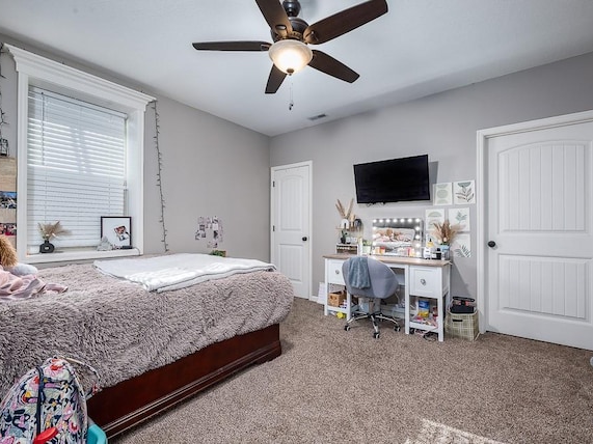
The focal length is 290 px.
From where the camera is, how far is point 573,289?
8.30 feet

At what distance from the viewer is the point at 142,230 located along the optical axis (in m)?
3.11

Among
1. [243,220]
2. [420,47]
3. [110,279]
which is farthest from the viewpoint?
[243,220]

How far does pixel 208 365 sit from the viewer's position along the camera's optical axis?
191 cm

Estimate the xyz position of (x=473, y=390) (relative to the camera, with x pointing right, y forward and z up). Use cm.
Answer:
(116, 186, -111)

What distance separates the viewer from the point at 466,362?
88.6 inches

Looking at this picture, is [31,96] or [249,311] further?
[31,96]

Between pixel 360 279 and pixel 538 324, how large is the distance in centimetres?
172

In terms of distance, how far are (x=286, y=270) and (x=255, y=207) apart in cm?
109

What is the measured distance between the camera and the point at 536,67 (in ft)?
8.68

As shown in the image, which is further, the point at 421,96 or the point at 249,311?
the point at 421,96

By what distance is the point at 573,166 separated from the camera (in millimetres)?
2527

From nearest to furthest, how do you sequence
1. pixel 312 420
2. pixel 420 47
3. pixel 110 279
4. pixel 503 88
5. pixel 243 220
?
pixel 312 420, pixel 110 279, pixel 420 47, pixel 503 88, pixel 243 220

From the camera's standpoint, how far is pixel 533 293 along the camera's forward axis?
271cm

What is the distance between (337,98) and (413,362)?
281 centimetres

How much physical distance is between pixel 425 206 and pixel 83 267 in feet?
11.1

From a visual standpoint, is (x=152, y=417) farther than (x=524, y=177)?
No

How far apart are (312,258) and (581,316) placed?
113 inches

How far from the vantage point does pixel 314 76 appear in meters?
2.82

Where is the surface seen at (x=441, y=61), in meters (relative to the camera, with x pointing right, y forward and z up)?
(1.32, 2.57, 1.45)

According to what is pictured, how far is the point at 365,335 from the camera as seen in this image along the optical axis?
2.82m

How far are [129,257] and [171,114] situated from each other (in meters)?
1.69

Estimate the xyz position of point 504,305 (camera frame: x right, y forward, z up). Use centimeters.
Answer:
(210, 286, -84)
